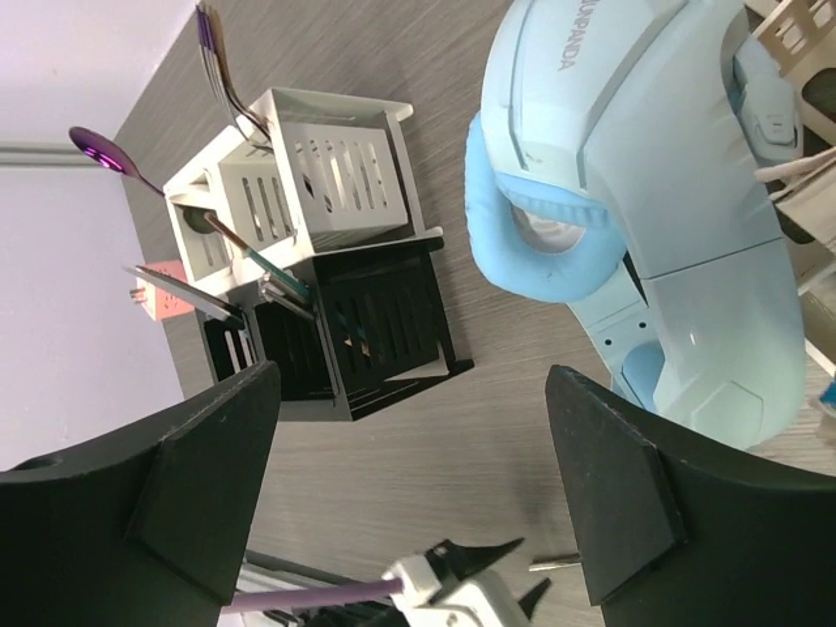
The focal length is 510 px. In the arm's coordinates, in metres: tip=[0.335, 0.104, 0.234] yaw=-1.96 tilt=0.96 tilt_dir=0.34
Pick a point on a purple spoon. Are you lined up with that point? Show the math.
Purple spoon: at (97, 146)
Where the gripper would land if lowered straight down: (669, 286)
Offset right in the picture: about -0.379 m
Offset up in the picture: about 0.091 m
Picture right, in the arm's axes = (cos(yaw), sin(yaw)) = (cos(-1.96), sin(-1.96)) = (-0.379, -0.925)
Picture up, in the arm's axes = (-sin(yaw), cos(yaw)) = (0.925, -0.379)
Move = offset right * picture right + offset up * picture up = -0.379 * (-0.379, -0.925) + 0.091 * (0.925, -0.379) = (0.228, 0.316) m
Goal = tip + move = (0.335, 0.104) + (0.228, 0.316) = (0.563, 0.420) m
Distance to move = sqrt(0.228^2 + 0.316^2) = 0.390 m
Lined up (within 0.02 m)? 0.390 >= 0.02, so no
